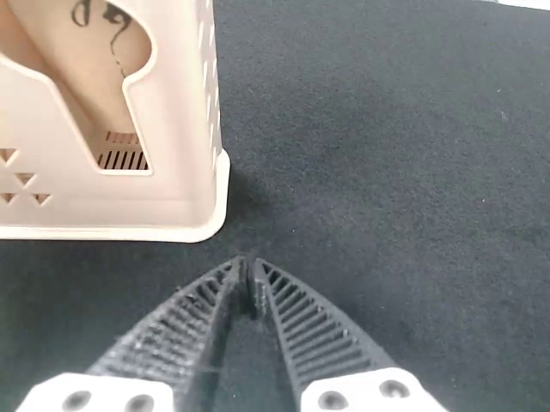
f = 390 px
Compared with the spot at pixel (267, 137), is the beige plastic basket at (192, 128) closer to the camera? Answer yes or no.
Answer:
yes
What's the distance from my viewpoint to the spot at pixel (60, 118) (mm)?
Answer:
138 mm
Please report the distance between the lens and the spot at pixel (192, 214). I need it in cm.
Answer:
19.6 cm
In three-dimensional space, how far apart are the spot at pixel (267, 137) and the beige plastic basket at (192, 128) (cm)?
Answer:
10.7 cm
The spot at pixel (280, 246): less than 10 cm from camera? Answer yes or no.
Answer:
no
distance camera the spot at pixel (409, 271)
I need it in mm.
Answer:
203 mm
